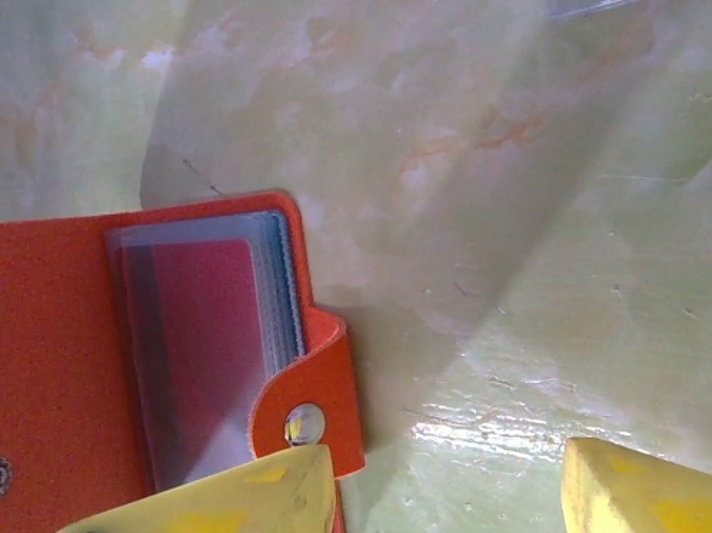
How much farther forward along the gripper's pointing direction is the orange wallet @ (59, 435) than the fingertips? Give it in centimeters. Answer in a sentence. The forward offset of the orange wallet @ (59, 435) from the gripper's fingertips along the approach axis is 3.7 centimeters.
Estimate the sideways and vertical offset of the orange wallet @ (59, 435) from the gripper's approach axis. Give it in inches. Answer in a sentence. The sideways and vertical offset from the gripper's axis to the orange wallet @ (59, 435) is 3.8 inches left and 1.1 inches down.
